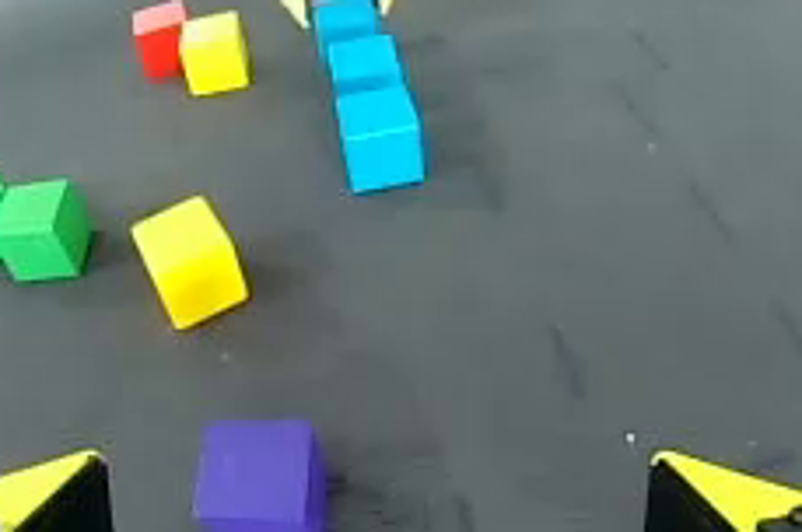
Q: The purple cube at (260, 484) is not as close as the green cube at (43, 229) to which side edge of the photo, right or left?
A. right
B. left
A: B
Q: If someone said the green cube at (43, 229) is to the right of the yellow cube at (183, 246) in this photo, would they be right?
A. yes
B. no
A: B
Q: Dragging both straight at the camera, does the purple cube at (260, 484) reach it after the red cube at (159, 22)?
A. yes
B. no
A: B
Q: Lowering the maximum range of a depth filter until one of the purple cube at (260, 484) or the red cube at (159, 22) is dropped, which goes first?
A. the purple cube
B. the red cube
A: B
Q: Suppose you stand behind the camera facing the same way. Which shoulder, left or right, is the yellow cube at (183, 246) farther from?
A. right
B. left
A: A
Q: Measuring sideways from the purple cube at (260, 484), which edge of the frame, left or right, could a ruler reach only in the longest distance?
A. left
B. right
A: B
